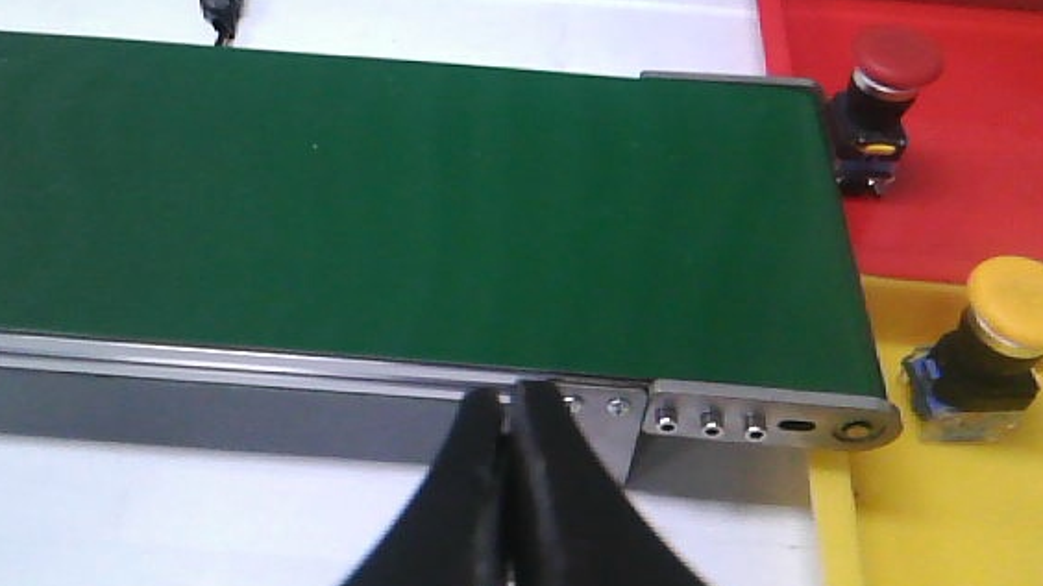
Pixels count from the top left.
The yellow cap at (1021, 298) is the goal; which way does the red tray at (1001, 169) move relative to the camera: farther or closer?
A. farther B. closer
B
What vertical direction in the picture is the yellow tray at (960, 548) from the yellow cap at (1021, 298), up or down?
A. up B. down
B
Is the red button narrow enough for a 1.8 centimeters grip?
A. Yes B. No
B
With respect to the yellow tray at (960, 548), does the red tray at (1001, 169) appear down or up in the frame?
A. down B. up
B
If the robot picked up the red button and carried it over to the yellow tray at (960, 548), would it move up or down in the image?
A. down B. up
A
